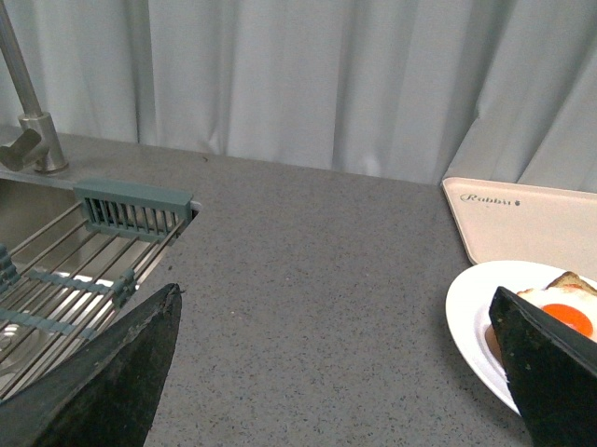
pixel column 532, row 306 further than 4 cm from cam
Yep
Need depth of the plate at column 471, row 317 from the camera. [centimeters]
Around 38.1 cm
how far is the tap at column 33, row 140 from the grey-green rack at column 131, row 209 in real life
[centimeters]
Around 20.1 cm
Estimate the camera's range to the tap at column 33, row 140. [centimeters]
Around 59.7 cm
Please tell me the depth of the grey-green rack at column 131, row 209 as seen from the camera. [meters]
Around 0.586 m
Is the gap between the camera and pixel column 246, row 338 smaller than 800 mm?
Yep
